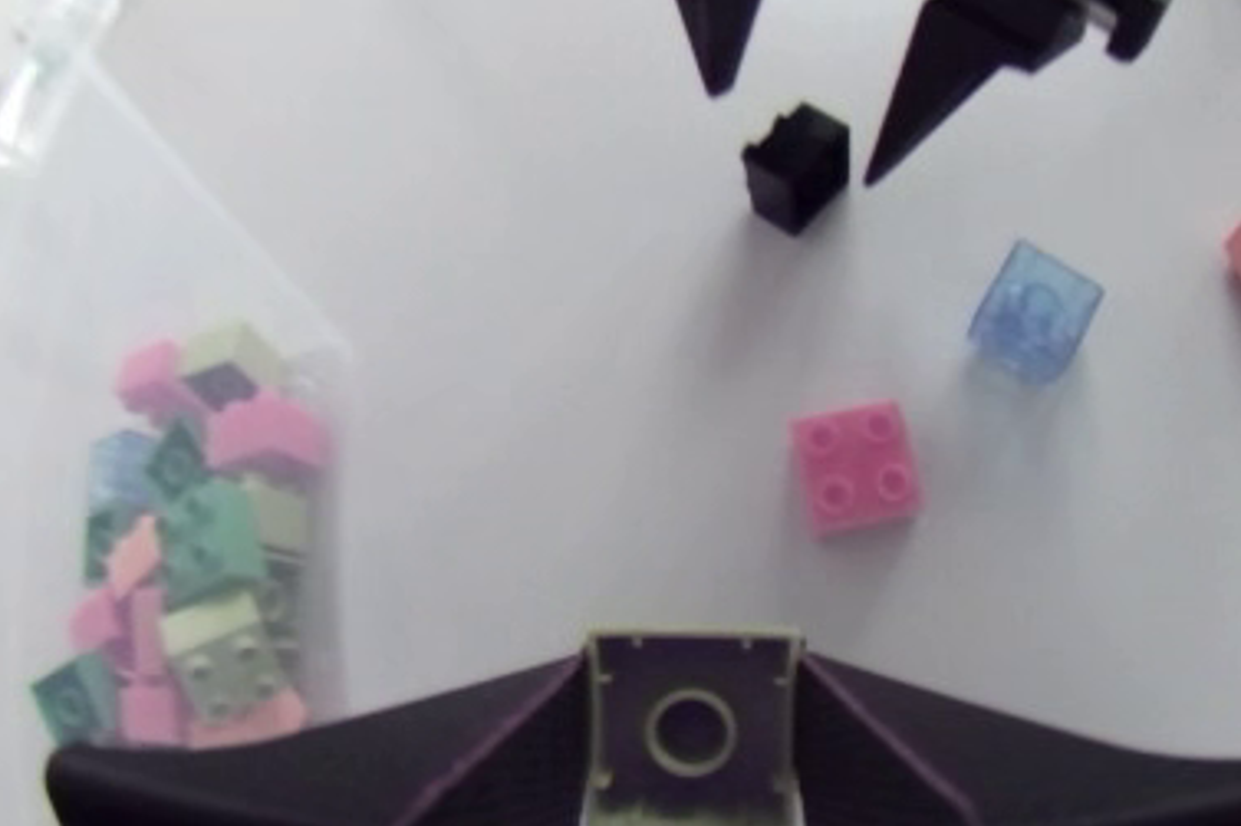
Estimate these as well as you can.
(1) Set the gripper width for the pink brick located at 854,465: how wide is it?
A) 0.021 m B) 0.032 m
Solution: B
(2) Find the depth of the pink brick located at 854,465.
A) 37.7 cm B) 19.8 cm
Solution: B
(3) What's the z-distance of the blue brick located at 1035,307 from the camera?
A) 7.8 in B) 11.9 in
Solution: A
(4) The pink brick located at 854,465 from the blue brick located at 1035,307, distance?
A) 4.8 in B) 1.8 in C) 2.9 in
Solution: C
